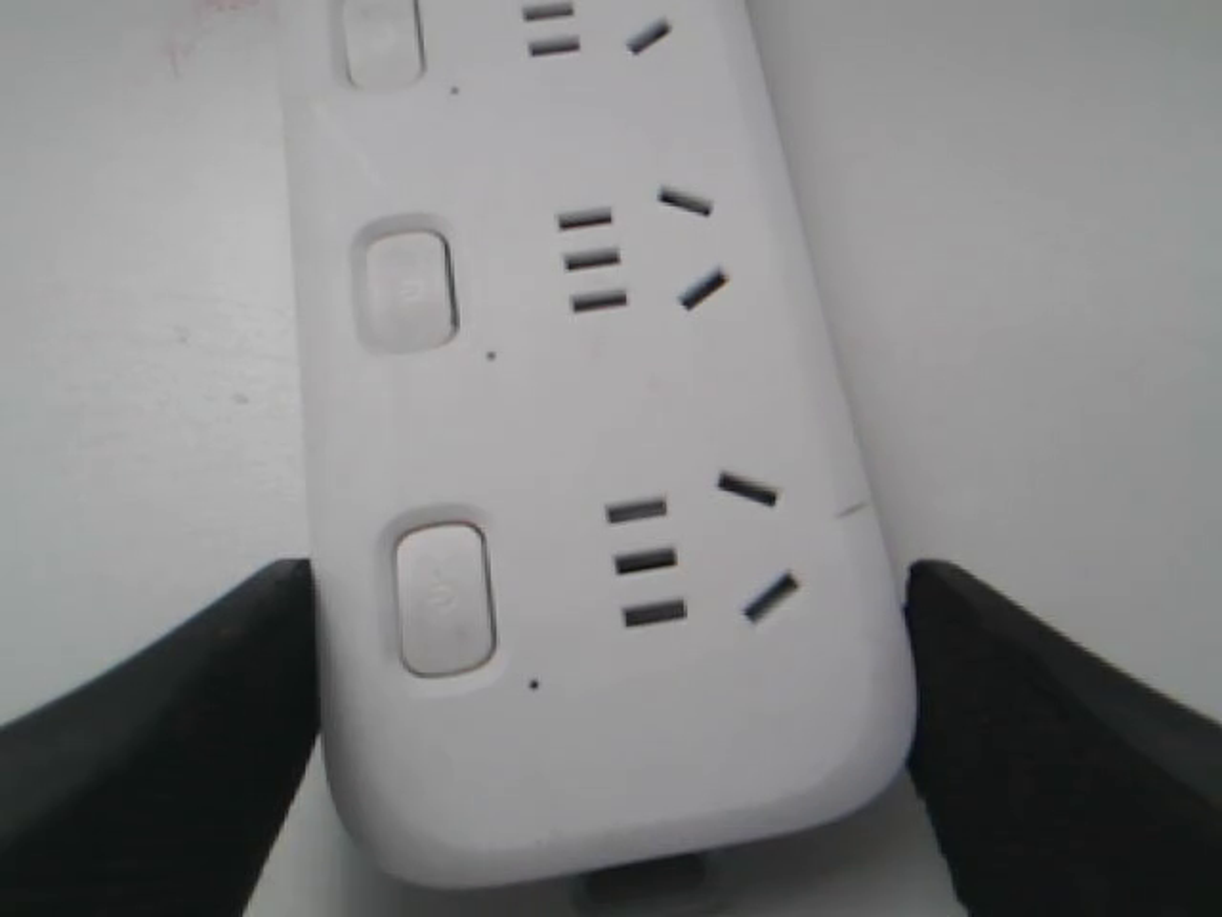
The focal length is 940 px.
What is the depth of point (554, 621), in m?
0.109
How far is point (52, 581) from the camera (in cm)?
14.0
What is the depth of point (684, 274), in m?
0.122
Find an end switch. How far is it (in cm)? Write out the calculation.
Position in the image: (445, 598)
Edges: (436, 524), (449, 674)
Apparent size = √((449 - 436)² + (674 - 524)²) = 151 px
Actual size ≈ 1.7 cm
Distance from the camera = focal length × actual size / apparent size = 940 × 1.7 / 151 = 10.6 cm
